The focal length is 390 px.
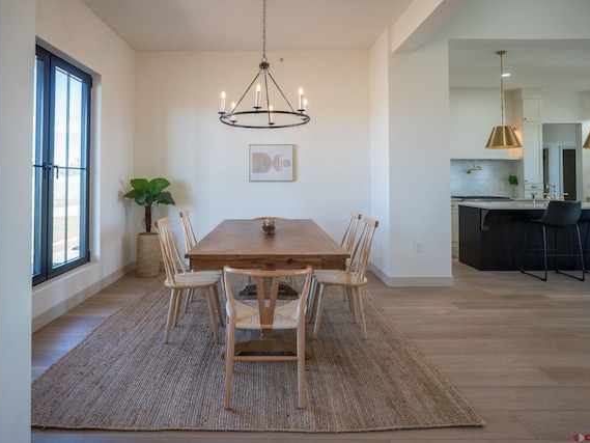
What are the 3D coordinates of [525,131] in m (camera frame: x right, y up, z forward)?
(4.50, 1.77, 7.70)

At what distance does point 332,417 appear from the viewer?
1.87m

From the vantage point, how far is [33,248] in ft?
10.5

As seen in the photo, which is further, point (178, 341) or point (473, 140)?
point (473, 140)

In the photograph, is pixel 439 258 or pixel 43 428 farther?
pixel 439 258

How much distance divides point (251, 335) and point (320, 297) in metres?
0.62

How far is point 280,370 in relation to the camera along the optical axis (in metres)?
2.37

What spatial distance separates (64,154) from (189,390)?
2.77 meters

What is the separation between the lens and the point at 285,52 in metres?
5.29

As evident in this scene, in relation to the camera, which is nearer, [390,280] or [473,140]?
[390,280]

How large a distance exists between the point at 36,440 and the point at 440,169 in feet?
14.0

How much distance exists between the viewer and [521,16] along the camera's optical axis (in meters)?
4.21

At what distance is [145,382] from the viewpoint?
2.19 metres

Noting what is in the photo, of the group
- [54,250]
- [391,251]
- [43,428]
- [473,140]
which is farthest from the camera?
[473,140]

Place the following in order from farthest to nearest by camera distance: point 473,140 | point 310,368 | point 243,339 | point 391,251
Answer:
1. point 473,140
2. point 391,251
3. point 243,339
4. point 310,368

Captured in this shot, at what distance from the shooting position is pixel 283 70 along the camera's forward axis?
5302mm

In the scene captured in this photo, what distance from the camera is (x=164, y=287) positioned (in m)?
4.30

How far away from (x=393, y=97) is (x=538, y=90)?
508cm

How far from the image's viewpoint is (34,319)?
9.77 ft

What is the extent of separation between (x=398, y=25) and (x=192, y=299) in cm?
367

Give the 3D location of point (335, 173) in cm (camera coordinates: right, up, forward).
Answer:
(56, 66, 537)

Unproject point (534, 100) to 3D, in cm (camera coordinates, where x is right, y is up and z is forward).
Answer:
(471, 239, 774)

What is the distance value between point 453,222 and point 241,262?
5821 millimetres
